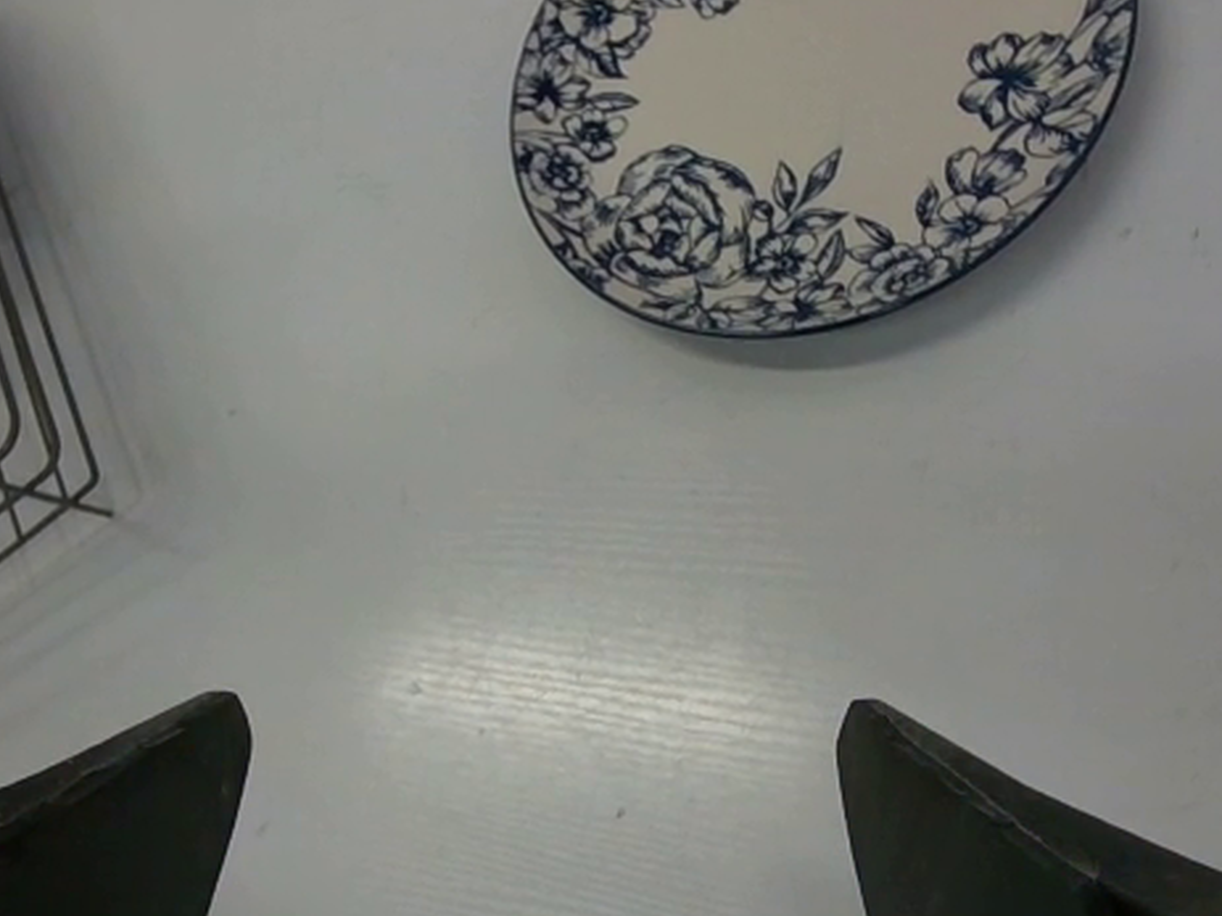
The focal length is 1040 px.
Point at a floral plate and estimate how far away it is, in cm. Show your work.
Position in the image: (769, 149)
Edges: (513, 150), (1091, 150)
Apparent size = 1091 − 513 = 578 px
Actual size ≈ 20.2 cm
Distance from the camera = focal length × actual size / apparent size = 1040 × 20.2 / 578 = 36.3 cm
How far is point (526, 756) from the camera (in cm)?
36.7
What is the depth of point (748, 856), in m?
0.333
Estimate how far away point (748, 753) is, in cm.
34.0
